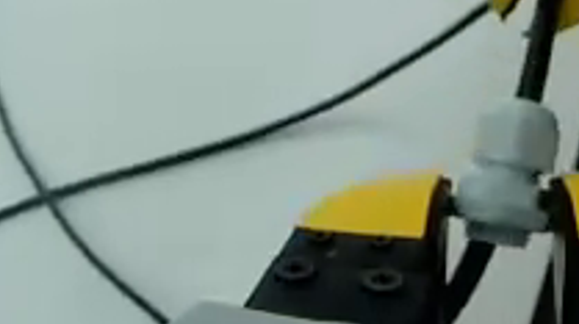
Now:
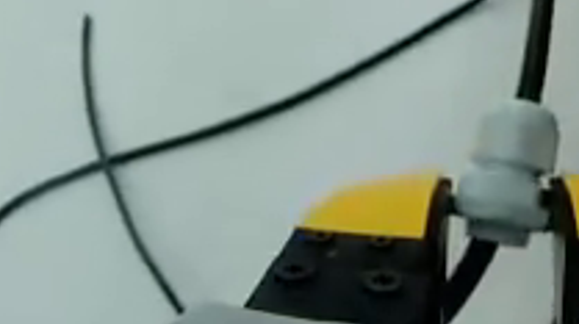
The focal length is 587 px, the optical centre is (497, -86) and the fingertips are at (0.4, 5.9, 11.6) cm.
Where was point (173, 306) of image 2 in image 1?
[154, 319]
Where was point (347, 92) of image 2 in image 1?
[302, 132]
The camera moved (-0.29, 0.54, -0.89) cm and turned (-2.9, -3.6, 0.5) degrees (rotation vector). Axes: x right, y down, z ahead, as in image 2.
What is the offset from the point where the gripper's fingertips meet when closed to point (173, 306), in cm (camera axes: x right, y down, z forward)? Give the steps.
In image 1: (154, 319)
Lens distortion: too large to triangulate
Depth ≈ 22.9 cm
Right of the camera ≈ -17.7 cm
Down from the camera ≈ 21.3 cm
From the fingertips = (right, down, depth) − fingertips = (-17.7, 21.3, 22.9) − (0.4, 5.9, 11.6) = (-18.1, 15.4, 11.3) cm
Between the fingers? no
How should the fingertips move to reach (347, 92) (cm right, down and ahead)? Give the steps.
In image 1: (302, 132)
Lens distortion: too large to triangulate
Depth ≈ 34.2 cm
Right of the camera ≈ -9.3 cm
Down from the camera ≈ 11.0 cm
From the fingertips = (right, down, depth) − fingertips = (-9.3, 11.0, 34.2) − (0.4, 5.9, 11.6) = (-9.7, 5.1, 22.6) cm
Between the fingers? no
